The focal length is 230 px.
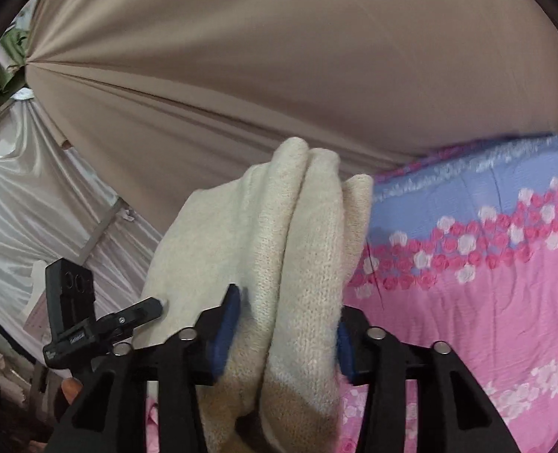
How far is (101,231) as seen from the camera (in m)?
0.58

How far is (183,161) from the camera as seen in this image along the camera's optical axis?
24.10 inches

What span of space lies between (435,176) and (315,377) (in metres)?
0.51

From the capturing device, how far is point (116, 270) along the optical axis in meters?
0.62

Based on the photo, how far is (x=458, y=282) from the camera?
271 mm

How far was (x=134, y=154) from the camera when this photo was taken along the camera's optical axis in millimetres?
579

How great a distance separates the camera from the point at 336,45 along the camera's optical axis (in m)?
0.26

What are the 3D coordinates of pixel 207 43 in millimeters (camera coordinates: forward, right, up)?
(285, -121, 313)

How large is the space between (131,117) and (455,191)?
0.78m

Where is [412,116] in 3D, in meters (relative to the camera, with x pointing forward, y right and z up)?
(0.352, 0.255, 0.214)

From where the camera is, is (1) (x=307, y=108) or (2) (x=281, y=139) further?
(2) (x=281, y=139)

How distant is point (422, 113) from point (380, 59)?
0.14 m

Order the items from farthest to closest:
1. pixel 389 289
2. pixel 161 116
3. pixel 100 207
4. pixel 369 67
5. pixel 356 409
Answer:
pixel 100 207 > pixel 161 116 > pixel 389 289 > pixel 369 67 > pixel 356 409

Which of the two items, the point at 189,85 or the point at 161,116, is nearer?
the point at 189,85

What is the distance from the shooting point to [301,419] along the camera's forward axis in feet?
0.25

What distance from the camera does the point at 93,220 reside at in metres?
0.57

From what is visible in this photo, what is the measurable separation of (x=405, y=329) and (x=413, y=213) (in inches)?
9.35

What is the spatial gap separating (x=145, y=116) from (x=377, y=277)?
2.105 ft

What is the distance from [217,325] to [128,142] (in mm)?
675

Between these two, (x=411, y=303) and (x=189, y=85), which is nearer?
(x=411, y=303)

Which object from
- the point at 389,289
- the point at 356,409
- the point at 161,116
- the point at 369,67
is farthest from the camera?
the point at 161,116

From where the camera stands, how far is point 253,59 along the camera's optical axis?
0.31 meters

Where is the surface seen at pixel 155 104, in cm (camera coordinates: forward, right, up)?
(42.7, -28.9, 28.9)
